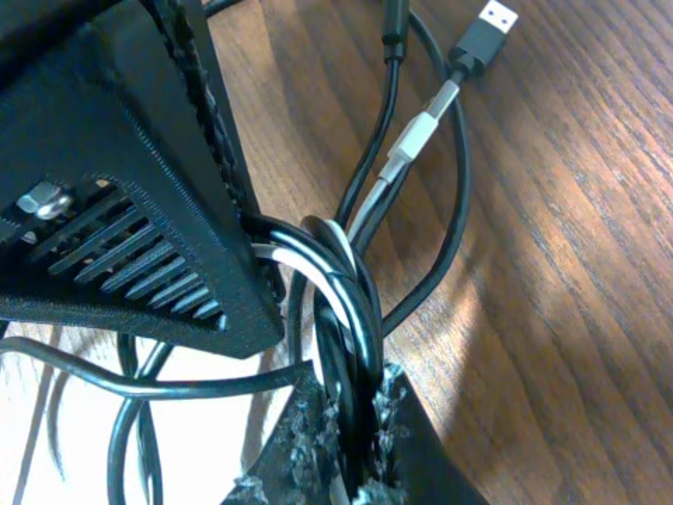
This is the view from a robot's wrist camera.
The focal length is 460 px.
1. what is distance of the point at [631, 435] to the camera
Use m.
The point at [631, 435] sits about 0.137 meters away.
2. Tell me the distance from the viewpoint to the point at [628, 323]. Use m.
Depth: 0.143 meters.
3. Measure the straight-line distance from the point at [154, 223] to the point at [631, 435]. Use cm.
14.8 centimeters or so.
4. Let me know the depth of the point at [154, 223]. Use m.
0.071 meters.
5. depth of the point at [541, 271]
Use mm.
That's 152 millimeters.
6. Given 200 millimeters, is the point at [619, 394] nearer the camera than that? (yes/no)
Yes
